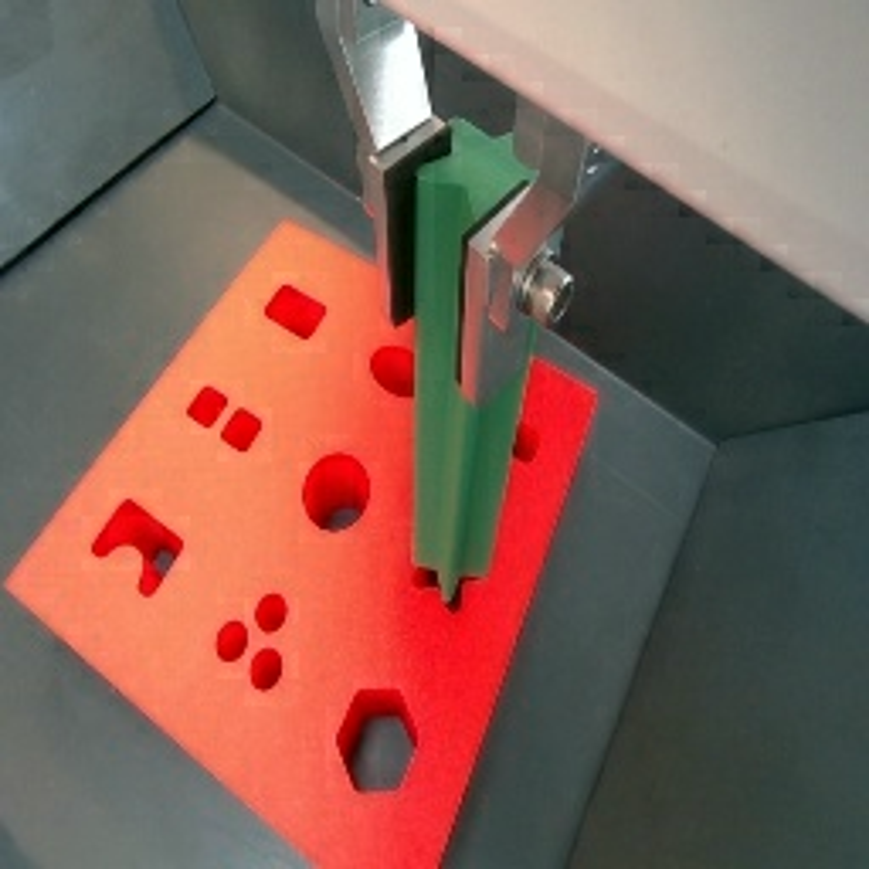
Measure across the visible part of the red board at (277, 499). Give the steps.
Real size ≈ 22.8 cm
Endpoints: (144, 401), (508, 668)
Size in pixels = √((508 - 144)² + (668 - 401)²) = 451 px
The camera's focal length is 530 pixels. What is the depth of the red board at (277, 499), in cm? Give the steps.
Depth = focal length · real size / size in pixels = 530 · 22.8 / 451 = 26.8 cm
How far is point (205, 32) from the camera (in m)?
0.457
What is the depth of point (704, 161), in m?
0.065
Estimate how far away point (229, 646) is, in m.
0.255
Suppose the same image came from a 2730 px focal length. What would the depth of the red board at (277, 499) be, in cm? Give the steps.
Depth = focal length · real size / size in pixels = 2730 · 22.8 / 451 = 138.0 cm
